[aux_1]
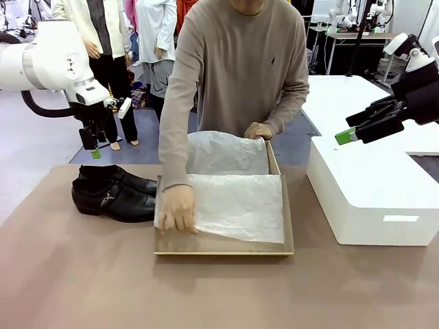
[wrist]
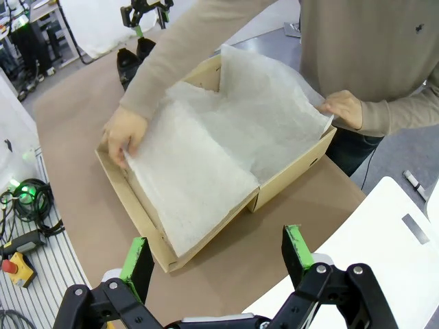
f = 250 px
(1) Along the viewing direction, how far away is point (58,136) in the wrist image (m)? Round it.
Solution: 0.62 m.
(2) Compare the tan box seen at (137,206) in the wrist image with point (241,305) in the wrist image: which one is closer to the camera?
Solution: Point (241,305) in the wrist image.
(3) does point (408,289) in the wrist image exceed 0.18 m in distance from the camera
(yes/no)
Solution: Yes.
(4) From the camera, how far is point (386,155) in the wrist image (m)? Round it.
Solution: 1.55 m.
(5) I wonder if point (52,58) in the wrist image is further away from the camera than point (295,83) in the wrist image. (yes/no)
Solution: Yes.
